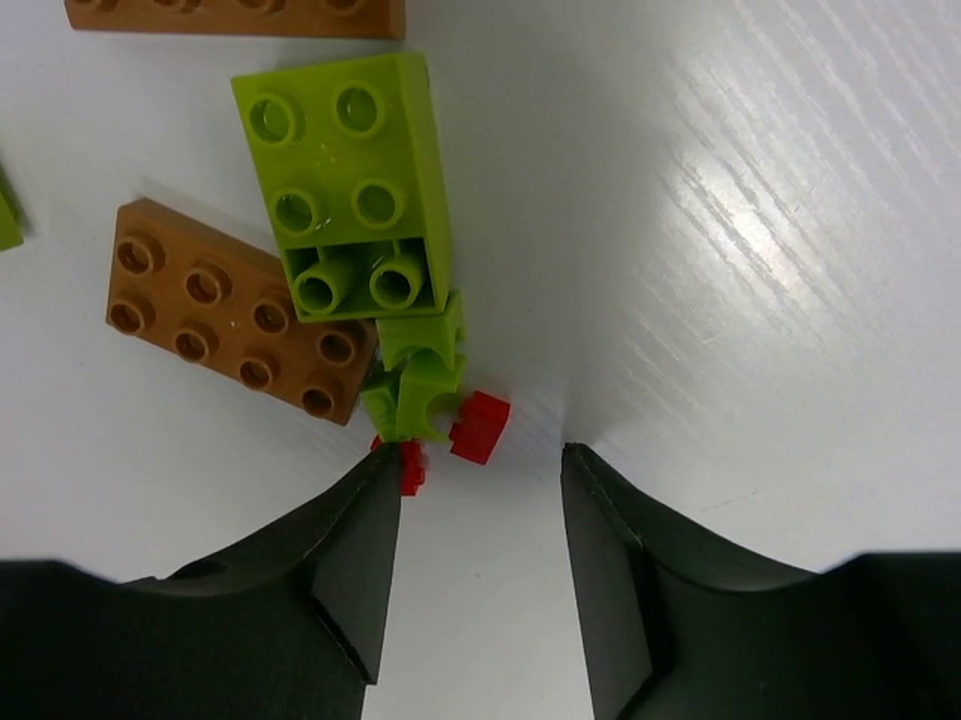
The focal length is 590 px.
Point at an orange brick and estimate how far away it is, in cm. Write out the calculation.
Position in the image: (198, 293)
Opposite edges: (113, 256), (368, 367)
Apparent size = √((368 − 113)² + (367 − 256)²) = 278 px
Actual size ≈ 6.1 cm
Distance = focal length × actual size / apparent size = 590 × 6.1 / 278 = 12.9 cm
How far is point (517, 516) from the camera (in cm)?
16.7
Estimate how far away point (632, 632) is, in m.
0.077
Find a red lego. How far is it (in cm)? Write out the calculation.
Position in the image: (475, 435)
Opposite edges: (465, 458), (491, 396)
Apparent size = √((491 − 465)² + (458 − 396)²) = 67 px
Actual size ≈ 1.7 cm
Distance = focal length × actual size / apparent size = 590 × 1.7 / 67 = 15.0 cm
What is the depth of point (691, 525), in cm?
9.1
